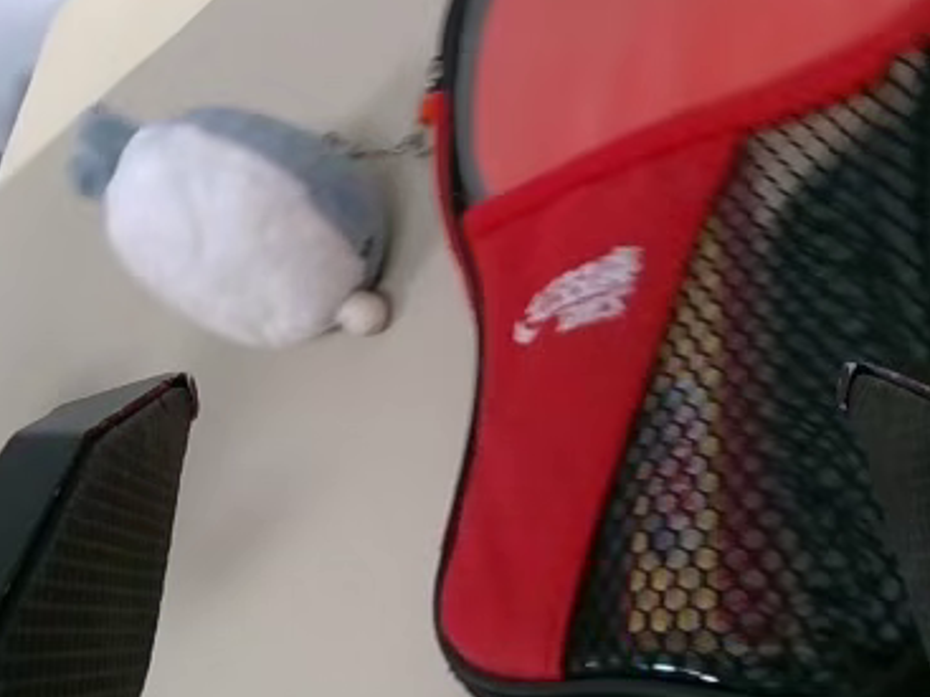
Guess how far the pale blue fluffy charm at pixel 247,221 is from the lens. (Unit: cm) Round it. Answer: It's about 28 cm away.
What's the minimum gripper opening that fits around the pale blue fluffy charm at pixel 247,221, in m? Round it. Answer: I'd estimate 0.08 m.
